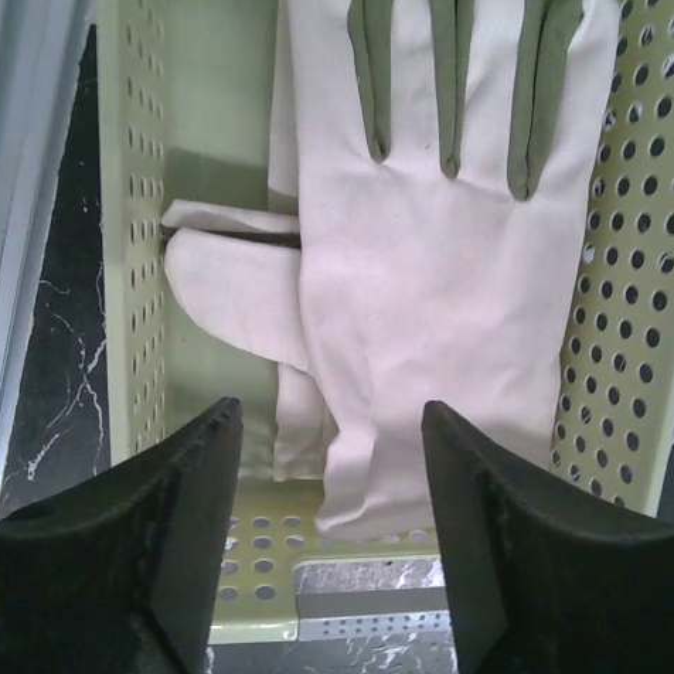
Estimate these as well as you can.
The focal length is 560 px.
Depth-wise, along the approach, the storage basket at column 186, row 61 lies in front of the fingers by 6.2 in.
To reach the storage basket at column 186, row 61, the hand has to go left.
